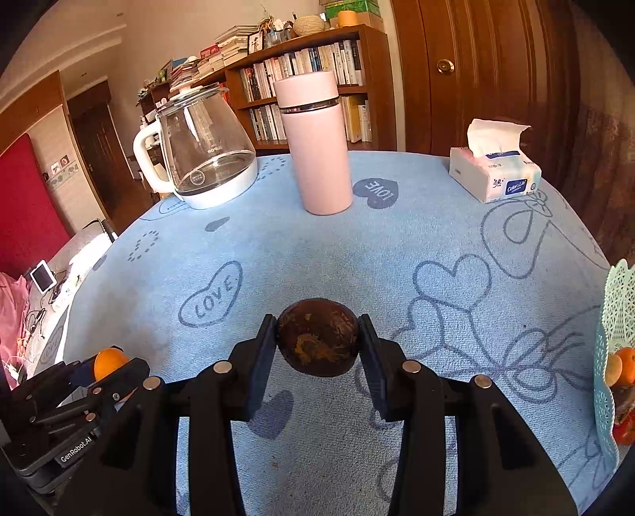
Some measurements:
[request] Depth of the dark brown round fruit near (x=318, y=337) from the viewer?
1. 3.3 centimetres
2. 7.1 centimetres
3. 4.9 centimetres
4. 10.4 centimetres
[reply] 4.
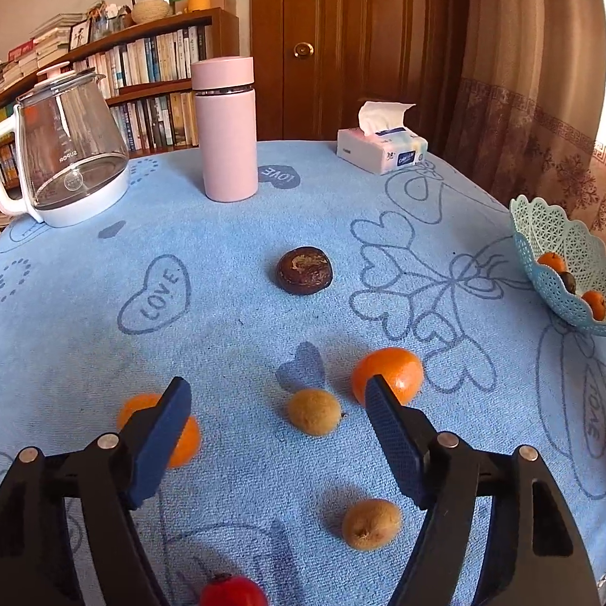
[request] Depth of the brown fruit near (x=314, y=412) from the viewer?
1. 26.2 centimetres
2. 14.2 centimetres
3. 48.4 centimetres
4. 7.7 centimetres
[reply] 2.
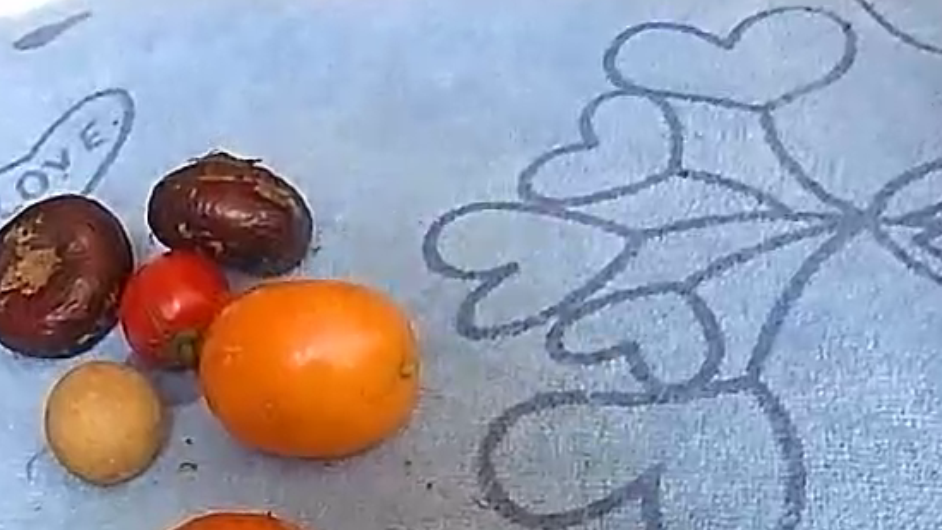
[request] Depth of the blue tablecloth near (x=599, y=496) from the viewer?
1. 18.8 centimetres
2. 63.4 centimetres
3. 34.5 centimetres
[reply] 1.
